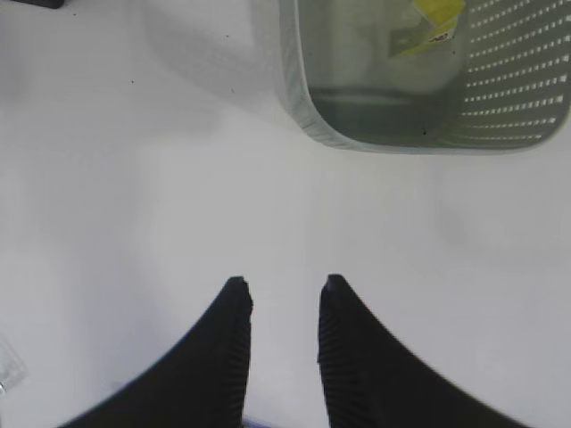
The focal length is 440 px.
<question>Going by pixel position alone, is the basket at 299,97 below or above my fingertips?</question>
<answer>above</answer>
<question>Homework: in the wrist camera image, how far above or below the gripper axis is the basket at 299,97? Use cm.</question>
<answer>2.6 centimetres up</answer>
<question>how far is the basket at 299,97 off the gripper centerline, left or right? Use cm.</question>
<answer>1.1 centimetres to the right</answer>
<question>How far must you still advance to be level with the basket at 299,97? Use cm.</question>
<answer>13.1 centimetres</answer>
